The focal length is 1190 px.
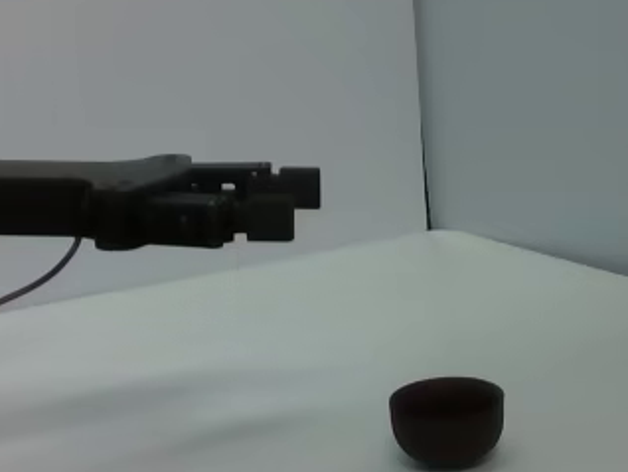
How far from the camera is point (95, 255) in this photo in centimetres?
89.2

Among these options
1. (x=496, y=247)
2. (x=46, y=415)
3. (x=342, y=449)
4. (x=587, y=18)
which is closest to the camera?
(x=342, y=449)

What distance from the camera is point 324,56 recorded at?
0.94 meters

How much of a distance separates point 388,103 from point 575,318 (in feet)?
1.02

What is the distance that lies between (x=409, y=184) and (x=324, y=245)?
0.09 meters

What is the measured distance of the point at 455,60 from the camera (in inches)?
37.38

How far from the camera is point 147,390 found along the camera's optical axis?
666mm

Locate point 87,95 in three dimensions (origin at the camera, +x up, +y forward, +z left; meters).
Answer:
(0.100, 0.867, 0.161)

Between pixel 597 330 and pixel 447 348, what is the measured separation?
0.09m

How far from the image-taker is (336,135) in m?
0.96

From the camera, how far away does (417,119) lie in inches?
39.09

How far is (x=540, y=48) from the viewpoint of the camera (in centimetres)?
85.9

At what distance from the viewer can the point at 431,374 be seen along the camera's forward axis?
64.9 cm

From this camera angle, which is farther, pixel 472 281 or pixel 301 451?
pixel 472 281

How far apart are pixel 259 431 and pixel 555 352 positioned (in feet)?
0.60

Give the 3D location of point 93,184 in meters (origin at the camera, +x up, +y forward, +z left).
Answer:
(0.023, 0.543, 0.098)

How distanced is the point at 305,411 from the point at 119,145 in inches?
13.46

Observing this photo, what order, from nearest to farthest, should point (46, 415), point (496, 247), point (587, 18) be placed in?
point (46, 415), point (587, 18), point (496, 247)

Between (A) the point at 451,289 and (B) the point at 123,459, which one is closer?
(B) the point at 123,459

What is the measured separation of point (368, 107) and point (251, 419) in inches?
16.54

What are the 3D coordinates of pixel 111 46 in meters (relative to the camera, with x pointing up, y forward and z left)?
(0.136, 0.869, 0.145)

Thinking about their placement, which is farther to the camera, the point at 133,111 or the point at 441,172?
the point at 441,172

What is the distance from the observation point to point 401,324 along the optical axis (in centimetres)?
74.7
